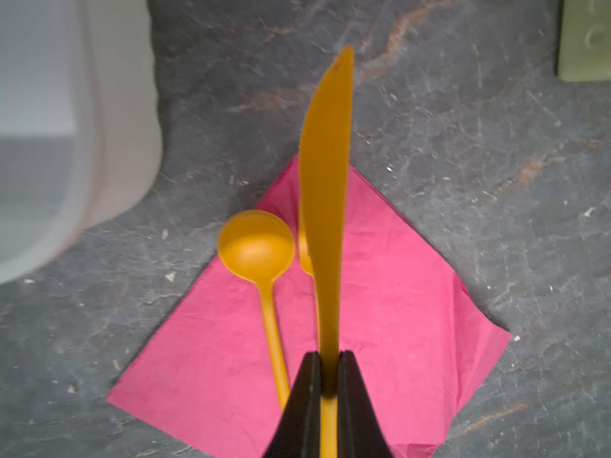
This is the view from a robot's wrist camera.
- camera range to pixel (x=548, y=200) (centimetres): 15.4
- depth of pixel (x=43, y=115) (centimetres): 14.0
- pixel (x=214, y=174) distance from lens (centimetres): 14.9
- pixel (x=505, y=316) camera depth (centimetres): 17.2
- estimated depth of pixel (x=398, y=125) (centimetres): 14.4
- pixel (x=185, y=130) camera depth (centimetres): 14.4
